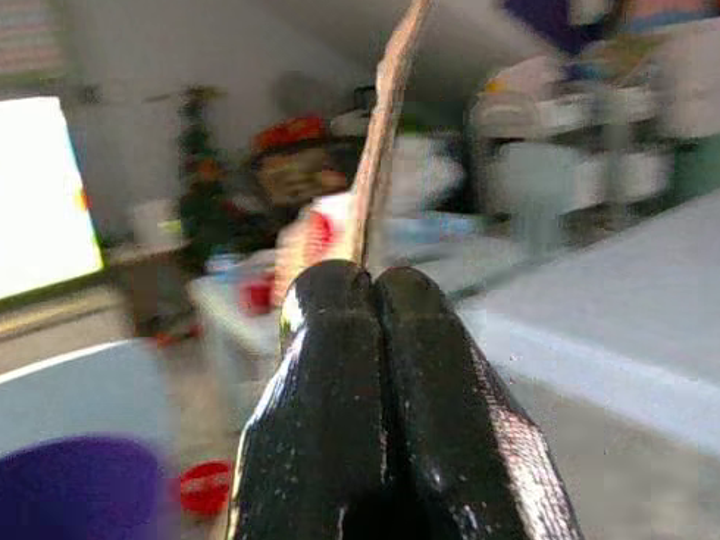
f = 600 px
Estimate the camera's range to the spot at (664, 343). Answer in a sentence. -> The range from the camera to the spot at (664, 343) is 402 millimeters.
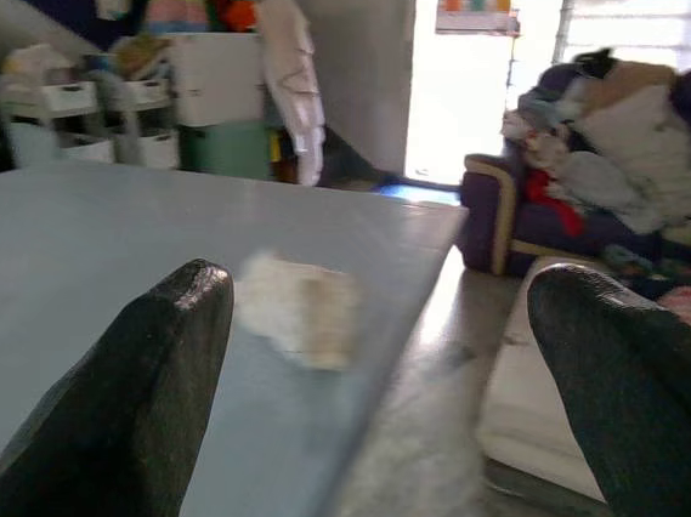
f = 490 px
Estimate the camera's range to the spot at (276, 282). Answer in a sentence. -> The range from the camera to the spot at (276, 282) is 394 millimeters.
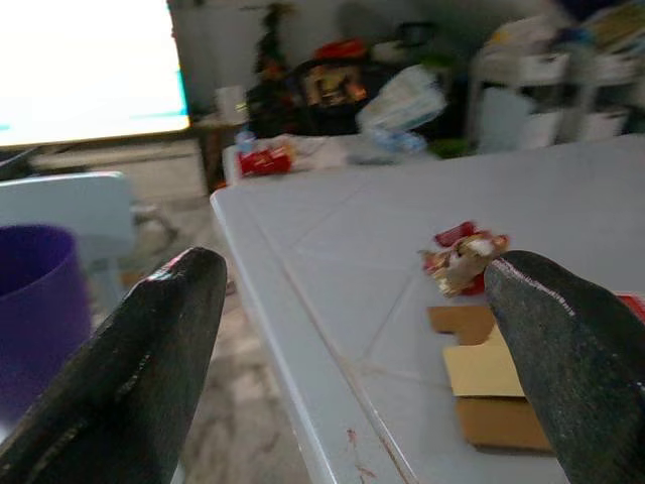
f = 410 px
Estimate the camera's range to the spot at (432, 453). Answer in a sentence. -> The range from the camera to the spot at (432, 453) is 191 millimeters.
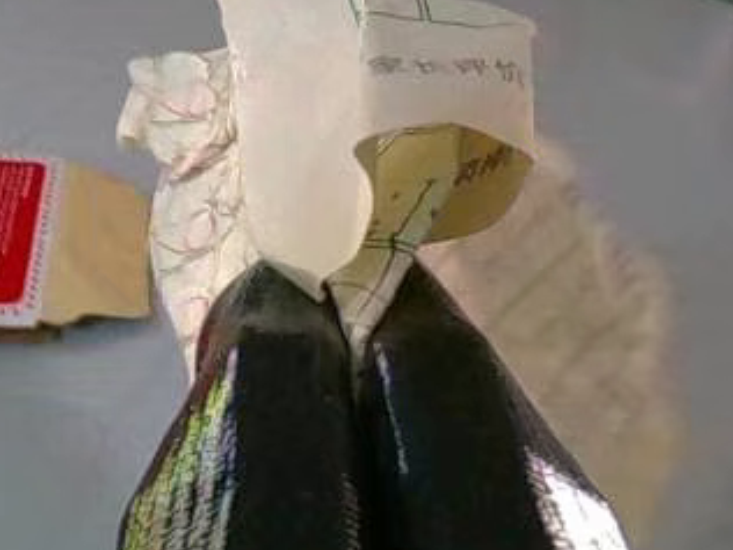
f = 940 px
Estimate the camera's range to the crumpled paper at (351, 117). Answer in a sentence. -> The range from the camera to the crumpled paper at (351, 117) is 84 millimeters.
